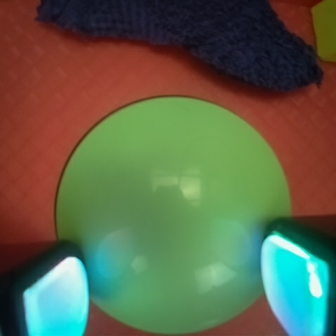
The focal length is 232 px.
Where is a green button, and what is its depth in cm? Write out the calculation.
Pixel: (171, 209)
Edges: (62, 176), (259, 246)
Span in pixels = √((259 − 62)² + (246 − 176)²) = 209 px
Actual span ≈ 6.1 cm
Distance from the camera = focal length × actual span / span in pixels = 232 × 6.1 / 209 = 6.8 cm
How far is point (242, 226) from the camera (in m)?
0.07
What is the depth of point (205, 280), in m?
0.07
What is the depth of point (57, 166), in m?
0.10
